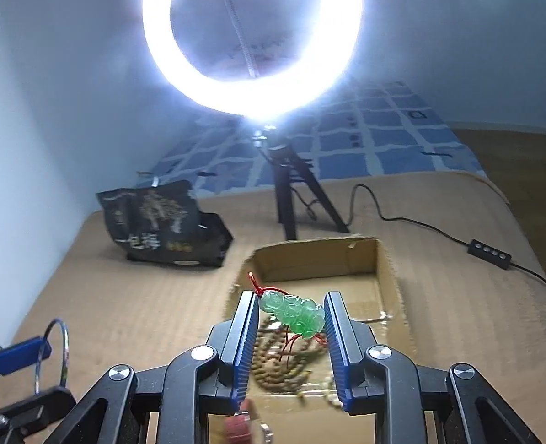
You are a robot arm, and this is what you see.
The distance from the camera to the spot at <393, 63> is 1243 millimetres.
In the real scene, the spot at <365, 353> and the spot at <445, 285> are separated by 296 millimetres, point to point.
The 3D distance between the spot at <468, 105> and the spot at <350, 78> comes to 734 millimetres.
In this image, the depth of the spot at <445, 285> is roughly 301 millimetres.
The spot at <239, 185> sits 647 millimetres from the camera.
The range from the camera to the spot at <468, 105> is 1252 millimetres.
From the viewpoint of this photo, the spot at <453, 271> is 313 millimetres away.
